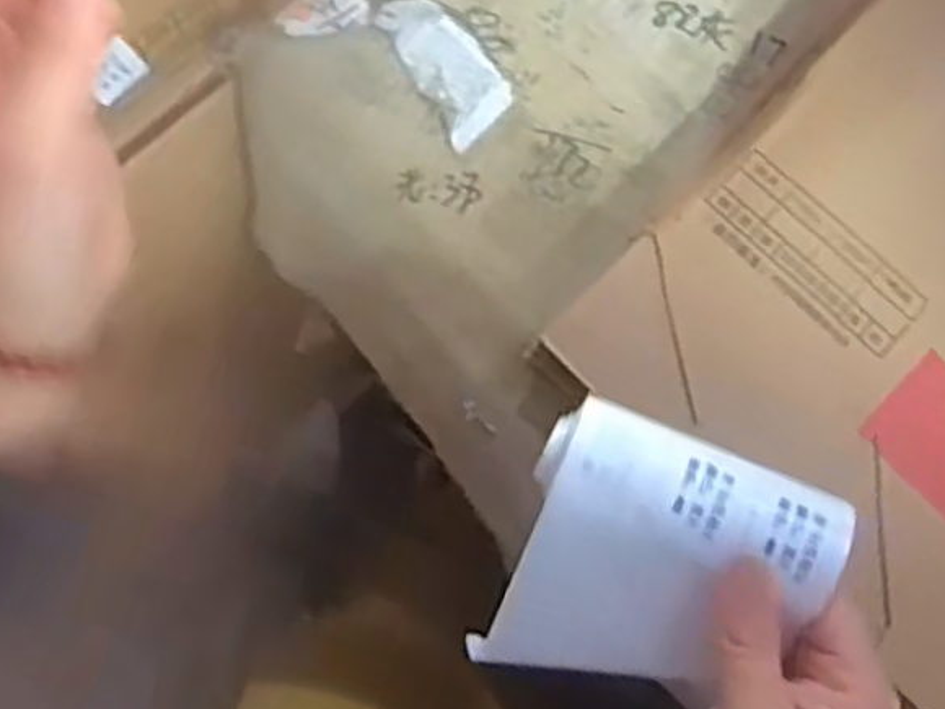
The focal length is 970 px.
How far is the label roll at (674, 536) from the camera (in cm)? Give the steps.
Endpoints: (535, 473), (835, 595)
Real size ≈ 11.4 cm
Size in the image = √((835 − 535)² + (595 − 473)²) = 324 px
Depth = focal length × real size ÷ size in the image = 970 × 11.4 ÷ 324 = 34.1 cm
